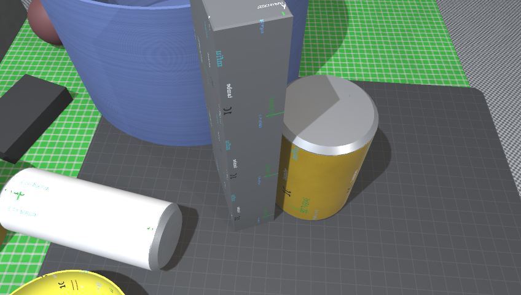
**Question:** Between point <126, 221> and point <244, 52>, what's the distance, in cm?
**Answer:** Roughly 17 centimeters.

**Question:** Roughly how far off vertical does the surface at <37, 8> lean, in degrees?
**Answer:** Roughly 56 deg.

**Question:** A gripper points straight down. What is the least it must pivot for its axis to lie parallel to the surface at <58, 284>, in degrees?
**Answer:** Roughly 30 deg.

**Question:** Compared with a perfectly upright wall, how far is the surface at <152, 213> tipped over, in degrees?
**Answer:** Roughly 77 deg.

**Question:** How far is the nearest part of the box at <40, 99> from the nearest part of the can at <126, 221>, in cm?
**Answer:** Roughly 5 centimeters.

